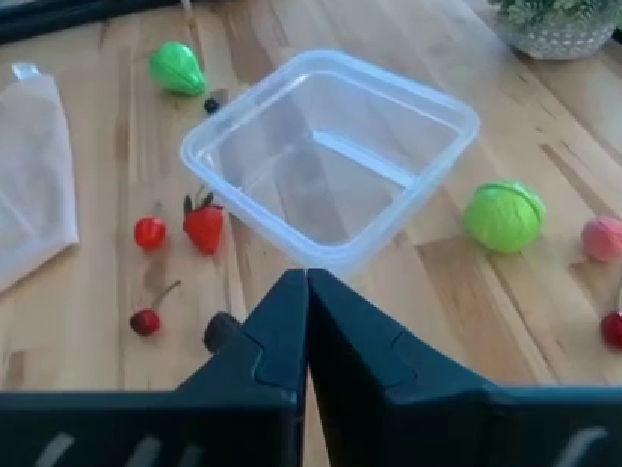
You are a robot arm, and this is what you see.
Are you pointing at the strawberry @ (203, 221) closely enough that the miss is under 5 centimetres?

No

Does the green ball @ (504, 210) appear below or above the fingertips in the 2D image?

The green ball @ (504, 210) appears above the fingertips in the 2D image.

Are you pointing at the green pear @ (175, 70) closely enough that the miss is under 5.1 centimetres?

No

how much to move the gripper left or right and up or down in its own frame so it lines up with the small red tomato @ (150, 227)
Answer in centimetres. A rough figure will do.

You'd move 10 centimetres left and 10 centimetres down.

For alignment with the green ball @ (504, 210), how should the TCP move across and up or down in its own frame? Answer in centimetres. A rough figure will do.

You'd move 15 centimetres right and 6 centimetres down.

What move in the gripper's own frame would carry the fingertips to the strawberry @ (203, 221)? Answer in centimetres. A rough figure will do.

You'd move 6 centimetres left, 9 centimetres down and 26 centimetres forward.

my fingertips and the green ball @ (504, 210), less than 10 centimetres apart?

No

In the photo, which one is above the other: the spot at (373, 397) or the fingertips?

The fingertips appear above the spot at (373, 397) in the photo.

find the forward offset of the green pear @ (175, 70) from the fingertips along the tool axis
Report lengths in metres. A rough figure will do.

Approximately 0.43 metres.

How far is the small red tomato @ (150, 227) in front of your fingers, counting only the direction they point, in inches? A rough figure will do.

It's 10 inches.

